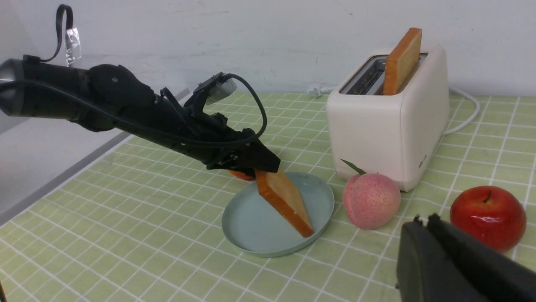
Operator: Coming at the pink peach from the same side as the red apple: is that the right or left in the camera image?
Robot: Right
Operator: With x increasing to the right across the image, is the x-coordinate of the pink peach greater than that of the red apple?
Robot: No
